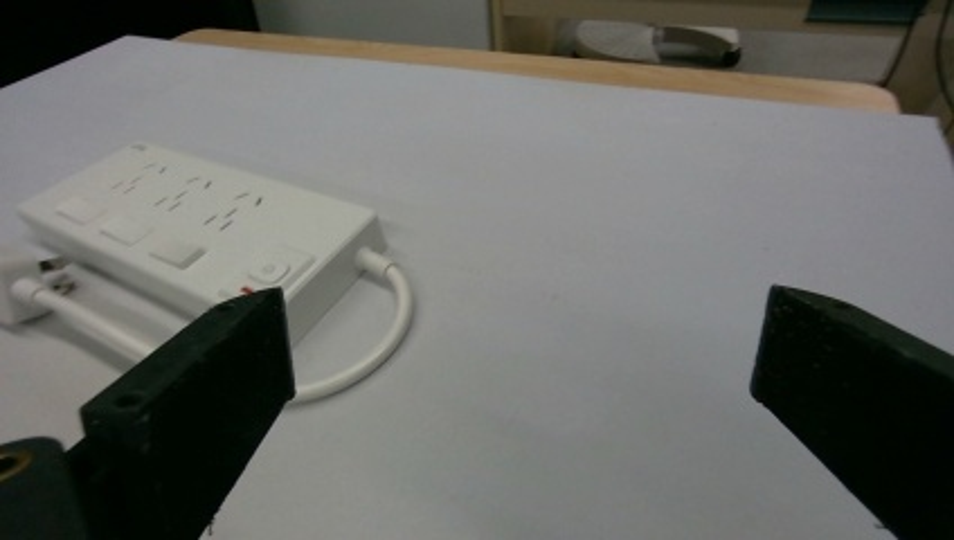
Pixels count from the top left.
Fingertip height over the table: 92 mm
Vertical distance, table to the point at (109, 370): 0 mm
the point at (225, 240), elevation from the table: 25 mm
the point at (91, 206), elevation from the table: 25 mm
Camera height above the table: 177 mm
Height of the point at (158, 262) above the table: 24 mm
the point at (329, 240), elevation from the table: 25 mm
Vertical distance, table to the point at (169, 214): 25 mm
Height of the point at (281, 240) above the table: 25 mm
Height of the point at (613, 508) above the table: 0 mm
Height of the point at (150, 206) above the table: 25 mm
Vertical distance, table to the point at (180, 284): 24 mm
